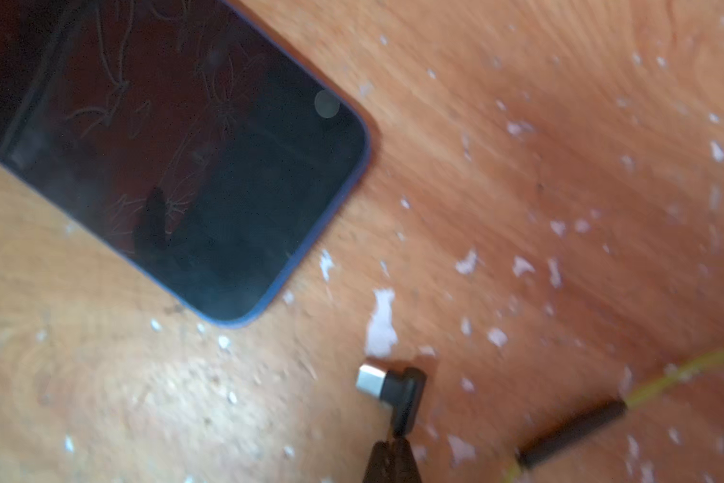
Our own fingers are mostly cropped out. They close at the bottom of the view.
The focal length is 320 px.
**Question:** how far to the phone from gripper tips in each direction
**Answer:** The phone is 7.5cm to the left, 8.8cm up and 4.2cm forward.

